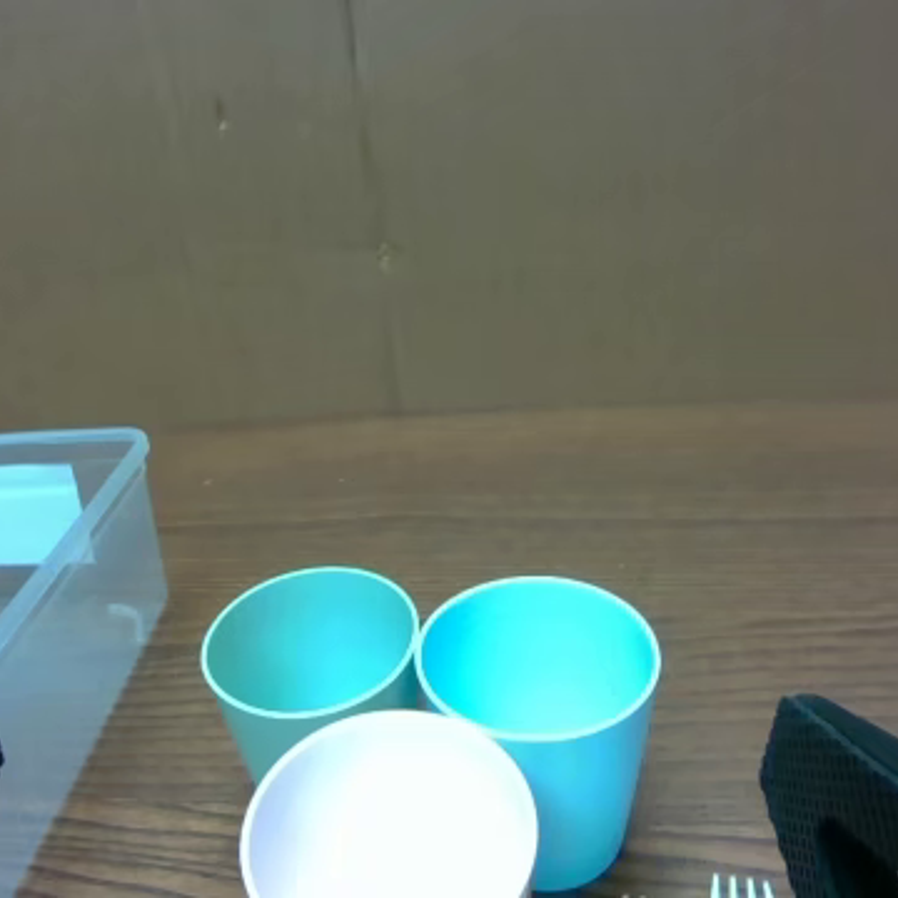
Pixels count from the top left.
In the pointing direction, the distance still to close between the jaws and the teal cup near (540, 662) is 17cm.
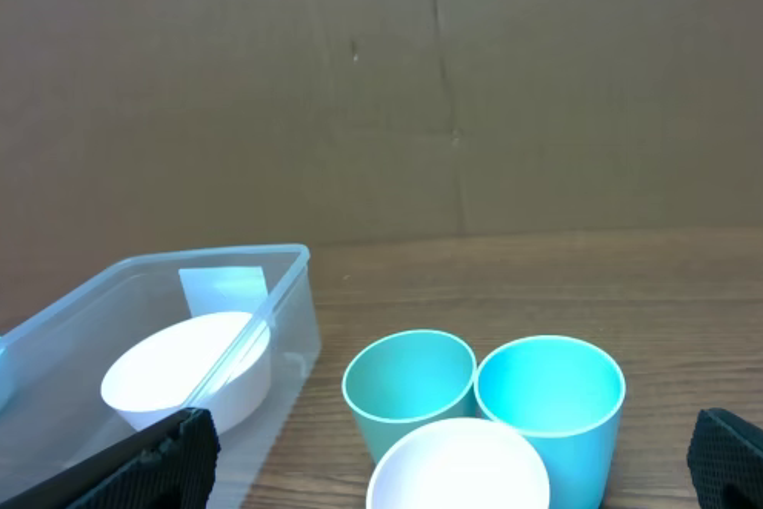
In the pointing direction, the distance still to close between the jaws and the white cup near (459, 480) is 9cm.
